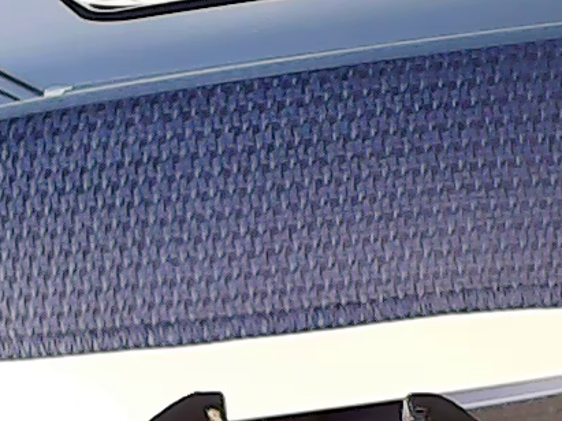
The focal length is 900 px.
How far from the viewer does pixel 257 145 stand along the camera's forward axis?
14.49 inches

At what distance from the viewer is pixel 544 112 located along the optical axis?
357 mm

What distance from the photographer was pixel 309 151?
14.43 inches

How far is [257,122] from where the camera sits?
36.8cm

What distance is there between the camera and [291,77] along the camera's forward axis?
36.6 centimetres

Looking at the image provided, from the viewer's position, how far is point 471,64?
0.360m

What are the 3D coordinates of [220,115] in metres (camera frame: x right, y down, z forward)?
(-0.025, -0.039, 0.369)

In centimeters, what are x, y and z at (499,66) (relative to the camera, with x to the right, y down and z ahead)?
(8.8, -5.9, 35.9)

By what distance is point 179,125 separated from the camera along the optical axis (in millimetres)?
371

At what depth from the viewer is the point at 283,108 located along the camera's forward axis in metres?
0.367

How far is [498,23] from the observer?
0.337m
